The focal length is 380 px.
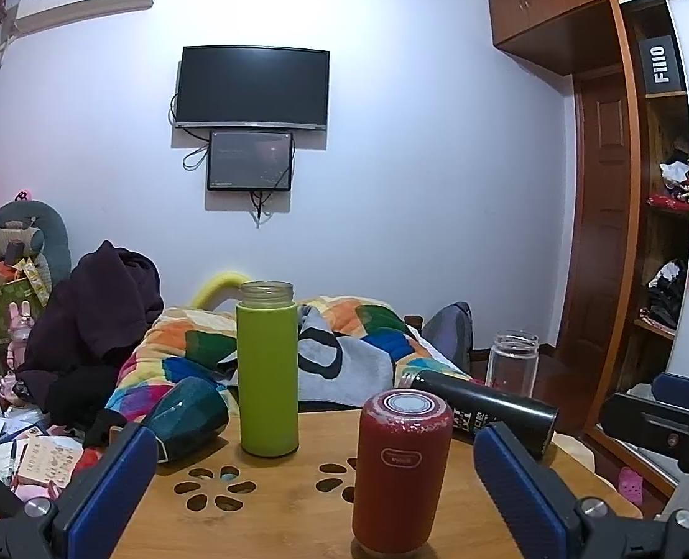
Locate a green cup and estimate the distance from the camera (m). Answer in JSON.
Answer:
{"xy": [268, 368], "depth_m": 0.356}

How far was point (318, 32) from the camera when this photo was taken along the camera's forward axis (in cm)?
172.5

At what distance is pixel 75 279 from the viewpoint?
0.861 meters

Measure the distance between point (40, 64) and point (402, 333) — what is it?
2272mm

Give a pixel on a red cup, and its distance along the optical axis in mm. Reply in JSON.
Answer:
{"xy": [400, 472], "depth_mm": 203}

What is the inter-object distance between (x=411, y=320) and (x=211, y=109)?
1.323 metres

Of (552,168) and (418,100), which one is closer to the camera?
(418,100)

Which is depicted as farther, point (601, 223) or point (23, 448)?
point (601, 223)

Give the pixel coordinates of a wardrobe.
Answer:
[658,214]

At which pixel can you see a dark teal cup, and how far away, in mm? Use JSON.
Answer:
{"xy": [187, 421], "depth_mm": 337}

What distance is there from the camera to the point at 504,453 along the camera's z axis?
0.089 meters

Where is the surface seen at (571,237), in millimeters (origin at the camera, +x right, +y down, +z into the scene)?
(1583, -326, 2325)

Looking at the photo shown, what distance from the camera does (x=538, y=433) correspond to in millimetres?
352

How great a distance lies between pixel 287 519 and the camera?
0.269m

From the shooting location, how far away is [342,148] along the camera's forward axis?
6.182 feet

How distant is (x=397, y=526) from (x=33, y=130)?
7.430ft

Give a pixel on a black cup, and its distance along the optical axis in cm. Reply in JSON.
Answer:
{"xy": [487, 413], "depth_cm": 39.4}

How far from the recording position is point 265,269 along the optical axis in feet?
6.231

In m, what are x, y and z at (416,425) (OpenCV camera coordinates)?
(0.042, 0.082, 0.204)

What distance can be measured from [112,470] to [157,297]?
3.652 ft

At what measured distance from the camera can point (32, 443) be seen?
1.656 ft
